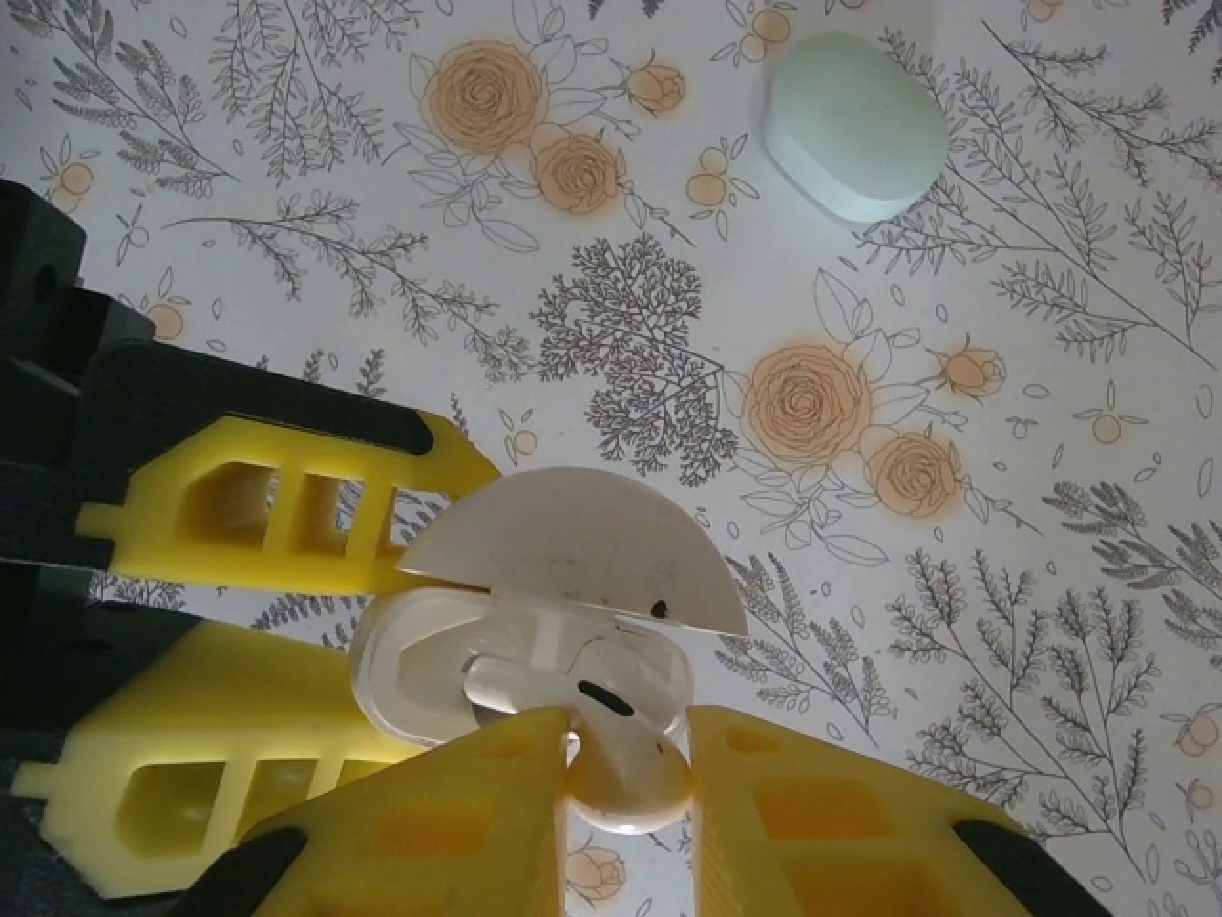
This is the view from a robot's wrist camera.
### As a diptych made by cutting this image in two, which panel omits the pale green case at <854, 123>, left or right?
Left

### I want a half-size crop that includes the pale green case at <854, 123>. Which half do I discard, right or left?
Left

